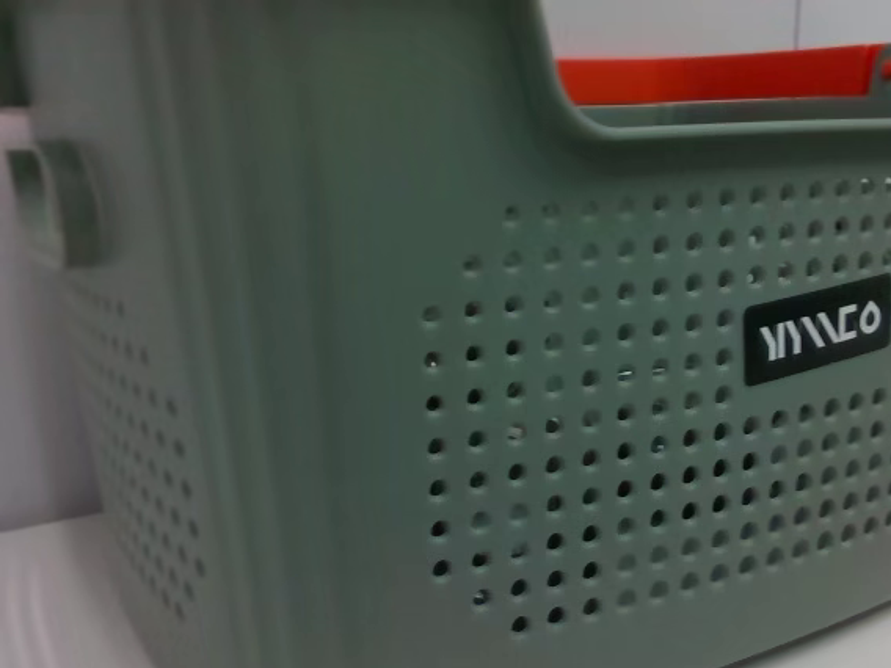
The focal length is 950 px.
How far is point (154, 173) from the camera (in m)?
0.20
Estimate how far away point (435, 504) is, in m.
0.22
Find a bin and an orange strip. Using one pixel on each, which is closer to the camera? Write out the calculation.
Bin: at (516, 469), depth ≈ 22.8 cm
Orange strip: at (714, 76), depth ≈ 51.5 cm
Comparison: 22.8 < 51.5
Answer: bin
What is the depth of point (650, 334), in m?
0.24
